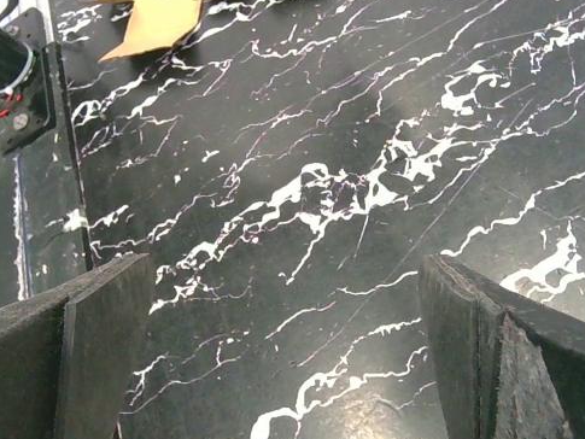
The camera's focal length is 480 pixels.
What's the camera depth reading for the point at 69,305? 10.7 cm
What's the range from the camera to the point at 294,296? 32.3 cm
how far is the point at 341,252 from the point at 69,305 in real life 23.0 cm
